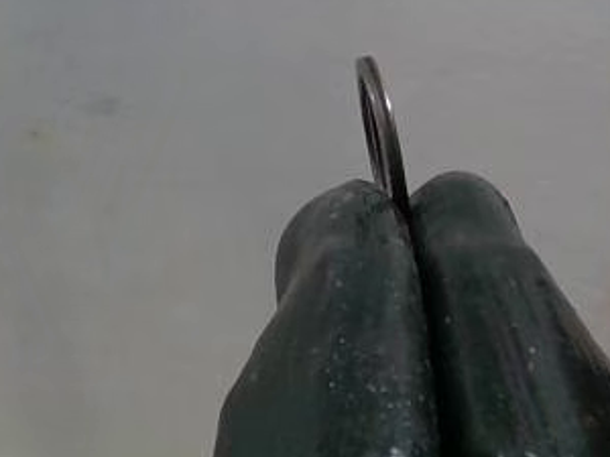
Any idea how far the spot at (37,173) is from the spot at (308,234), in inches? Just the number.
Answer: 29.7
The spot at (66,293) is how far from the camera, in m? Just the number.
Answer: 0.847
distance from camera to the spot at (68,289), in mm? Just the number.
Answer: 845
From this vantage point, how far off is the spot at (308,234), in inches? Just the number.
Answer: 3.3
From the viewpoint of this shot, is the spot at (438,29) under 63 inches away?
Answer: Yes.
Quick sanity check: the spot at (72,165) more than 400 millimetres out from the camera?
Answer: Yes.
